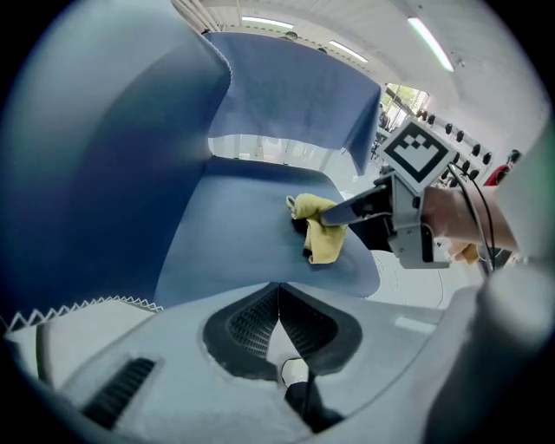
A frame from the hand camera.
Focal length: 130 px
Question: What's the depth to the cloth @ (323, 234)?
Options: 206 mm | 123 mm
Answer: 206 mm

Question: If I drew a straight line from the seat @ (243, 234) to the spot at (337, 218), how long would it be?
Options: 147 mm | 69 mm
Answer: 147 mm

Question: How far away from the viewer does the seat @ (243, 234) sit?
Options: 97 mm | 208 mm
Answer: 208 mm

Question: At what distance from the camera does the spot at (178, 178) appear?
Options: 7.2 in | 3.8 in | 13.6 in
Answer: 7.2 in

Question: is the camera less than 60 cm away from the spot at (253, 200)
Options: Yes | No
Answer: Yes

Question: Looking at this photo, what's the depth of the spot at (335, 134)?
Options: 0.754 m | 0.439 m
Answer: 0.439 m

